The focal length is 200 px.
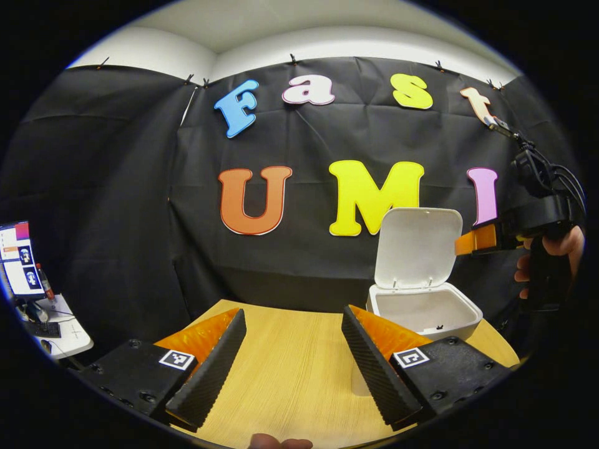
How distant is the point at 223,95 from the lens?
0.66 m

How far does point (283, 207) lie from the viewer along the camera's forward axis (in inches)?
27.28

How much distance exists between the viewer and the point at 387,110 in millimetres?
586

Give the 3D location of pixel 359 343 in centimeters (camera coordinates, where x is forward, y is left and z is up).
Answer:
(9.6, -3.7, -8.2)

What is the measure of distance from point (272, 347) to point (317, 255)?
15.20 inches

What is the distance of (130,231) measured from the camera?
57.4 cm

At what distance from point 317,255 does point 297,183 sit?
29.5 cm

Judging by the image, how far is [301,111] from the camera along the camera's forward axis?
641mm

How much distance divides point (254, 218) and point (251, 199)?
0.259 ft

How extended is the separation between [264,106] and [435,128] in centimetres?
68.5

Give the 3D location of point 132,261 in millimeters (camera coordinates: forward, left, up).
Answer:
(570, 672, -168)

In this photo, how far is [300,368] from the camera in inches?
15.63

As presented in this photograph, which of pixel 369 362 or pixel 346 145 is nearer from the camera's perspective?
pixel 369 362

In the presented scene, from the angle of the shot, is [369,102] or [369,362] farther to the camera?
[369,102]

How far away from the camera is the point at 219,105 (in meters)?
0.67

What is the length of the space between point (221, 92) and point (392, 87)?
0.74 meters

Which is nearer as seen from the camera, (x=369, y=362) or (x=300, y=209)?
(x=369, y=362)

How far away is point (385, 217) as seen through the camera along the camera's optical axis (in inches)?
13.24

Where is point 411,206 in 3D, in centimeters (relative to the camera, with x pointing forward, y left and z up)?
(60.0, -38.5, 7.0)

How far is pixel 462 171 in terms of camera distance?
520mm

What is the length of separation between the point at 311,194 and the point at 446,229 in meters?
0.46
